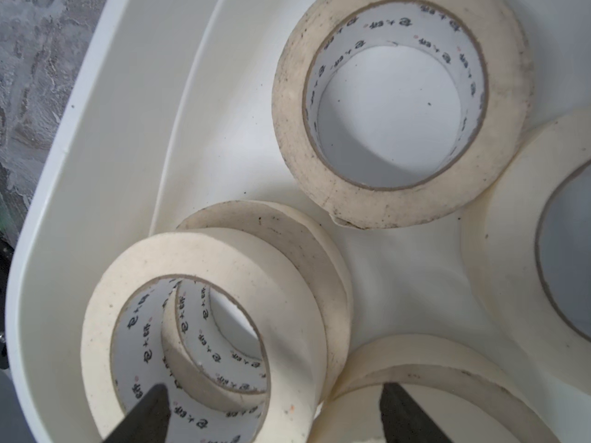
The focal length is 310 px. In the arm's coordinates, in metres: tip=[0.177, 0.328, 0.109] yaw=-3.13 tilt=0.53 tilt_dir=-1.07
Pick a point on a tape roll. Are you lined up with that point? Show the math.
Tape roll: at (423, 4)
Going straight down, the gripper lands at: (300, 361)
Gap right in the picture ≈ 0.050 m
Gap up in the picture ≈ 0.145 m
Picture right, in the arm's axes = (cos(yaw), sin(yaw)) = (cos(-3.13), sin(-3.13)) = (-1.000, -0.012)
Picture up, in the arm's axes = (-sin(yaw), cos(yaw)) = (0.012, -1.000)
Move = gap right * picture right + gap up * picture up = 0.050 * (-1.000, -0.012) + 0.145 * (0.012, -1.000) = (-0.048, -0.146) m
New position = tip + move = (0.177, 0.328) + (-0.048, -0.146) = (0.129, 0.182) m
Distance to move = sqrt((-0.048)^2 + (-0.146)^2) = 0.154 m
Lined up (within 0.02 m)? 0.154 >= 0.02, so no
